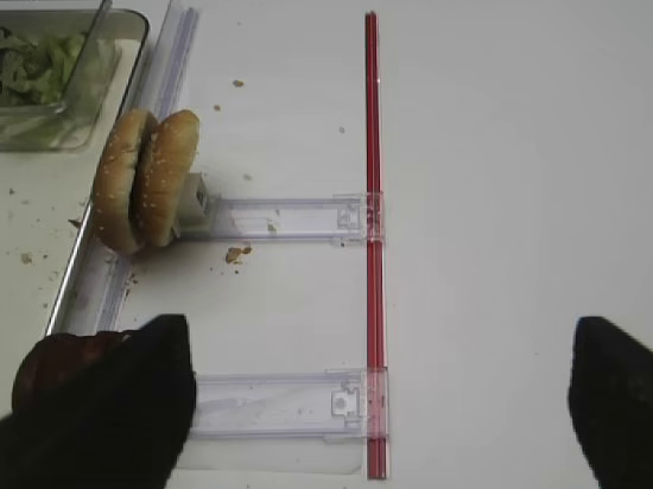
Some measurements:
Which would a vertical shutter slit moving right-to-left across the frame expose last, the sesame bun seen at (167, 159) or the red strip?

the sesame bun

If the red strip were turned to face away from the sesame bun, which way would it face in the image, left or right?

right

